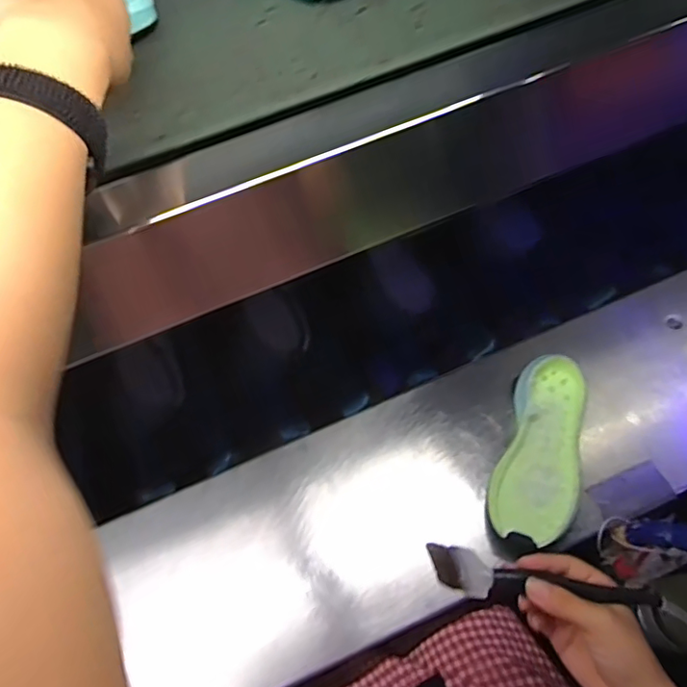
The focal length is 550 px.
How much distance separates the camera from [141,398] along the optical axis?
74.2cm

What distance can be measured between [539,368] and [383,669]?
1.270 feet

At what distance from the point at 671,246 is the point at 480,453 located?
46.2 cm

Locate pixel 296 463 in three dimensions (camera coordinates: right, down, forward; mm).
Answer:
(-57, 145, 669)

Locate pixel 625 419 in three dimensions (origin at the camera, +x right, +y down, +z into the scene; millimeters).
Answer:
(336, 91, 657)

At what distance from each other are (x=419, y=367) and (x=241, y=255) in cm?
29.8

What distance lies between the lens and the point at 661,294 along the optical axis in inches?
28.69

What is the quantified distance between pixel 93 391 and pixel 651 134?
89.0 centimetres

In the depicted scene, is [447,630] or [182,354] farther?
[182,354]

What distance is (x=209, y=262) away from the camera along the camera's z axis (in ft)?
2.455

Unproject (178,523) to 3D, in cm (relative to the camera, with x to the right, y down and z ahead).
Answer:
(-19.0, 20.8, 63.6)

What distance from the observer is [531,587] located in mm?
409

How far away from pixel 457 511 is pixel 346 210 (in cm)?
41.6

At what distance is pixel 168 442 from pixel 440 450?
1.171 feet

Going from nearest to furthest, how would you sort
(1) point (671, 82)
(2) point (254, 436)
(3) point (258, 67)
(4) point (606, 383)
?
(3) point (258, 67), (4) point (606, 383), (2) point (254, 436), (1) point (671, 82)

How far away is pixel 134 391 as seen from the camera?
743 millimetres

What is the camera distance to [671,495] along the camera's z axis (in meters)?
0.617

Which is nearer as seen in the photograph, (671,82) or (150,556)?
(150,556)

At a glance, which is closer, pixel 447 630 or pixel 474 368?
pixel 447 630

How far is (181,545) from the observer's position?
622 millimetres

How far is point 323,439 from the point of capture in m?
0.679

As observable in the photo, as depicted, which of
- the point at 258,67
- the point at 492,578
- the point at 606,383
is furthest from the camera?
the point at 606,383

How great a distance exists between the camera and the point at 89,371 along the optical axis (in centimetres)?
71.0
